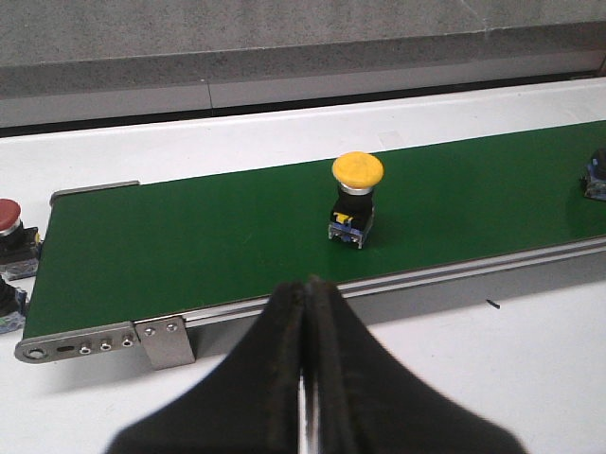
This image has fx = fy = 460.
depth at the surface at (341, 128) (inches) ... 24.4
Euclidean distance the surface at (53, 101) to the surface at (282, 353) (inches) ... 23.9
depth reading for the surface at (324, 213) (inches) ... 16.3
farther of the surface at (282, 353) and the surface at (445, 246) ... surface at (445, 246)
